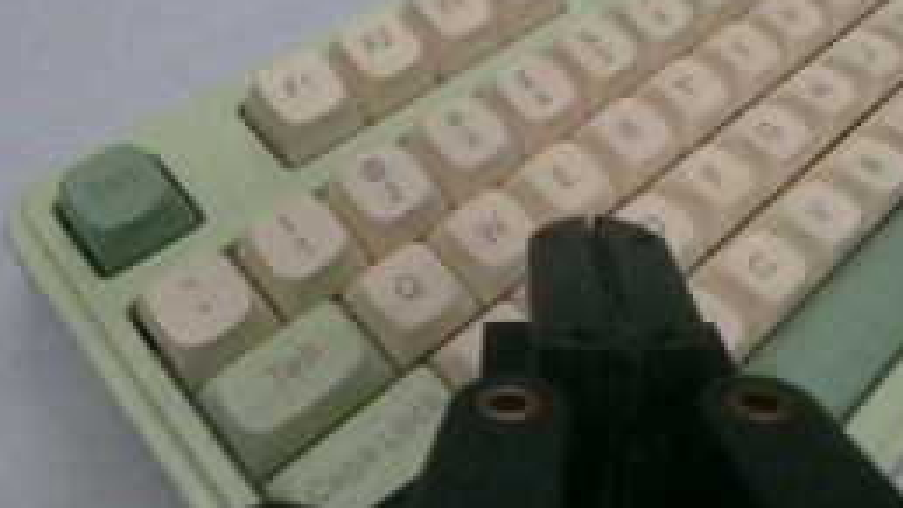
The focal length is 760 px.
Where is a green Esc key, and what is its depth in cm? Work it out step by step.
Pixel: (127, 211)
Opposite edges: (91, 154), (151, 249)
Apparent span = √((151 - 91)² + (249 - 154)²) = 112 px
Real span ≈ 1.9 cm
Distance = focal length × real span / apparent span = 760 × 1.9 / 112 = 12.9 cm
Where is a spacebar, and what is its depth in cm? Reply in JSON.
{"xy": [838, 341], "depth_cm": 13.5}
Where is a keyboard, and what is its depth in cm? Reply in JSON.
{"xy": [838, 54], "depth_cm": 17.5}
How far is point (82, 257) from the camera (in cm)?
13.2
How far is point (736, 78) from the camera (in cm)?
16.8
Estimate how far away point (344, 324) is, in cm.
12.6
